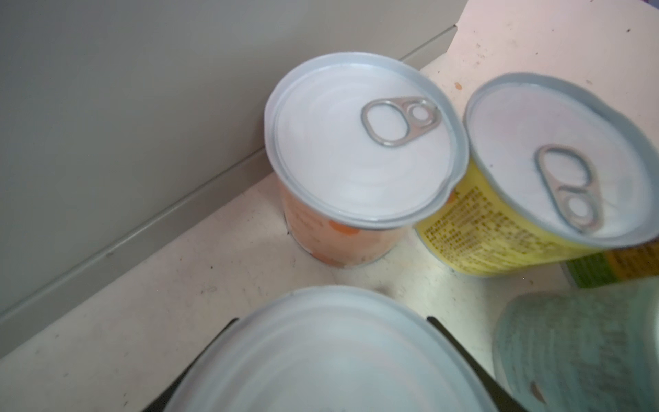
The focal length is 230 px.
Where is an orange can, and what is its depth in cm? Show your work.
Position in the image: (363, 143)
Endpoints: (278, 177), (462, 127)
Size in pixels = √((462 − 278)² + (177 − 127)²) = 191 px
Actual size ≈ 7.2 cm
Distance from the camera = focal length × actual size ÷ size in pixels = 230 × 7.2 ÷ 191 = 8.7 cm
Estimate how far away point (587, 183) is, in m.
0.09
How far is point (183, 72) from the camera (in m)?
0.07
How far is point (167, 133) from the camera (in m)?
0.09
